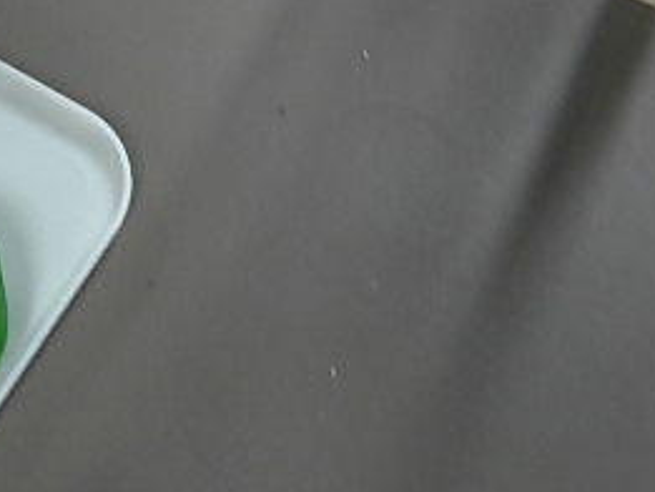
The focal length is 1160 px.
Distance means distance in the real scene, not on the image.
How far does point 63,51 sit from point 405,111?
0.141 meters

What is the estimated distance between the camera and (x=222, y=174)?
45.2 centimetres

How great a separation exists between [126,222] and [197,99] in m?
0.058

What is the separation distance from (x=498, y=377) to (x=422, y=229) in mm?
62

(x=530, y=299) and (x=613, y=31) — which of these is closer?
(x=530, y=299)

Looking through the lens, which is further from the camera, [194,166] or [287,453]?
[194,166]

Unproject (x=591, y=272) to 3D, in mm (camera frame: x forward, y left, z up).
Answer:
(453, -101, -10)

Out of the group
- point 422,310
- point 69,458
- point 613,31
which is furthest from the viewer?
point 613,31

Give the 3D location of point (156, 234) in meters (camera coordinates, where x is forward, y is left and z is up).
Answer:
(0.442, 0.065, 0.004)

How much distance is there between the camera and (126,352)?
428mm

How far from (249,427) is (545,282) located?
0.411 feet

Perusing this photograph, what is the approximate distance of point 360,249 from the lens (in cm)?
44.8

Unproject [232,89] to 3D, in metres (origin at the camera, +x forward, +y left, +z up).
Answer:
(0.464, 0.039, 0.063)

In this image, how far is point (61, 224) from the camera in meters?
0.438

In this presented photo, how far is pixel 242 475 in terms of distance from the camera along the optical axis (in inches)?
16.45

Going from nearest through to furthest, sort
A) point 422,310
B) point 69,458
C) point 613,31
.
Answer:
point 69,458, point 422,310, point 613,31

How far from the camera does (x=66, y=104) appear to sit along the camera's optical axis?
44.7cm

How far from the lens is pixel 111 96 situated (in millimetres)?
458

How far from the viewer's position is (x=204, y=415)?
423 mm

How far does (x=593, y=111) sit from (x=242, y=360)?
176mm

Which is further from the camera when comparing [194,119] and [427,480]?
[194,119]

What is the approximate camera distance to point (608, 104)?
0.476m

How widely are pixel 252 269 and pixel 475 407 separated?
0.316ft
